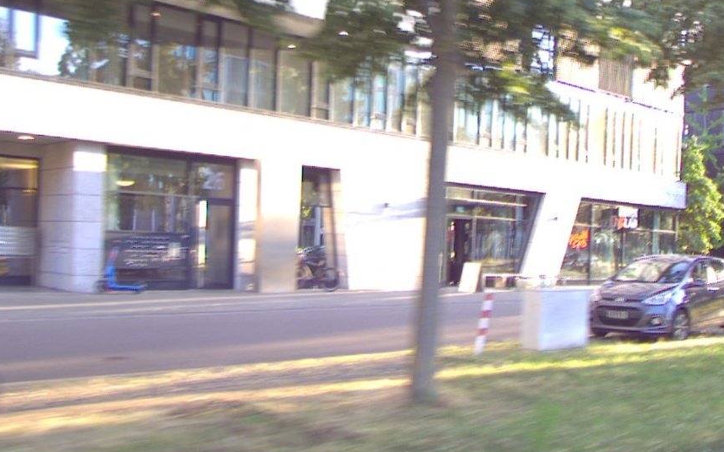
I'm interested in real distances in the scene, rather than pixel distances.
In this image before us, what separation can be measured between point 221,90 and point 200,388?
49.4 ft

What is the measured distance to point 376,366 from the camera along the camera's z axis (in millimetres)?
10351

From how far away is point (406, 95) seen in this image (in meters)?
9.13

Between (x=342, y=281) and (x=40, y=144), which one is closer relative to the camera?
(x=40, y=144)

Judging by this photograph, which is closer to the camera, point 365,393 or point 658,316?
point 365,393

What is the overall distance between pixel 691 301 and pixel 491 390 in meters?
8.06

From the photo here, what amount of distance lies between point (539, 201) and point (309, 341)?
20.3 metres

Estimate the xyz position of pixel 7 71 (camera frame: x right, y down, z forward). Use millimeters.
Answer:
(-7651, -3198, 17857)

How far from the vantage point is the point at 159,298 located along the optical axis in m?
18.2

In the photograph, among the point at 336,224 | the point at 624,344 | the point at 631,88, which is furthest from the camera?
the point at 631,88

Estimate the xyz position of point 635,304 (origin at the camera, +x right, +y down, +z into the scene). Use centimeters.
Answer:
(471, 132, 1463)

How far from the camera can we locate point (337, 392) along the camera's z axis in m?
7.63

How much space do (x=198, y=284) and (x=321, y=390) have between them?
14244 mm

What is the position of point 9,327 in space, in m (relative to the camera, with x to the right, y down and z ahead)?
(-5.46, 1.51, 12.66)

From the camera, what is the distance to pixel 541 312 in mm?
11689

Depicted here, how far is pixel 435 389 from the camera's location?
24.1 ft

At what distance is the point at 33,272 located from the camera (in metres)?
20.1

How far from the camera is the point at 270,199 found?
21.7m

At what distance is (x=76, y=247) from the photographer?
19080mm

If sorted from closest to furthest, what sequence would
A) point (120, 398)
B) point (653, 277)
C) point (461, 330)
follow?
point (120, 398) < point (461, 330) < point (653, 277)

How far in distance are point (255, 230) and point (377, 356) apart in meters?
11.1

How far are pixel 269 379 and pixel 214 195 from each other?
13521 mm

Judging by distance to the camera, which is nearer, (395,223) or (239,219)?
(239,219)
